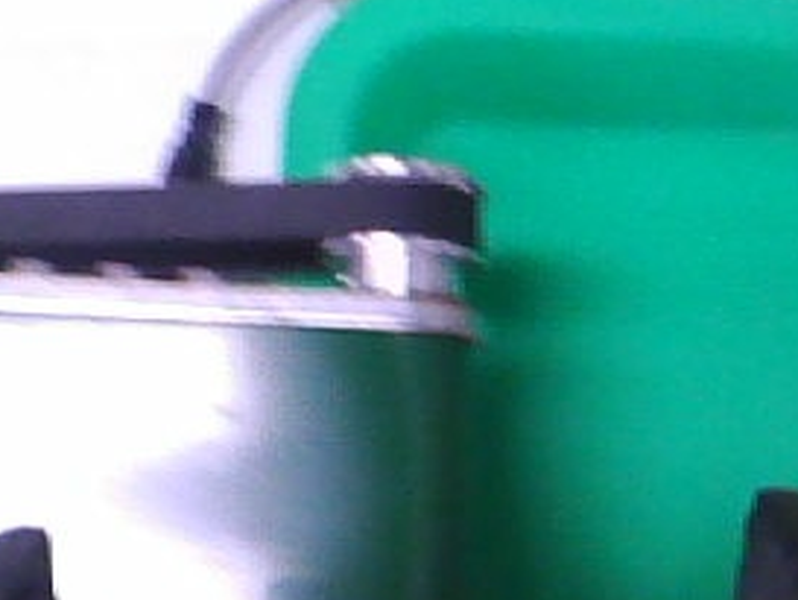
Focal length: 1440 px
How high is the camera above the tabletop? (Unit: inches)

It's 12 inches up.

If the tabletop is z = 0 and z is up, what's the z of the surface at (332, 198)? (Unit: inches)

Its height is 3 inches.

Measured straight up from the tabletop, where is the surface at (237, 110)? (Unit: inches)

Its height is 0 inches.

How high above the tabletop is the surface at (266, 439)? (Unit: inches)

It's 3 inches up.

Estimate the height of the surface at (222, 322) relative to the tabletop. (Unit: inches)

Its height is 3 inches.

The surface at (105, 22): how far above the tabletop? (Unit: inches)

Its height is 0 inches.

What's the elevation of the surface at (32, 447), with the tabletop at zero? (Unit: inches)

It's 3 inches up.

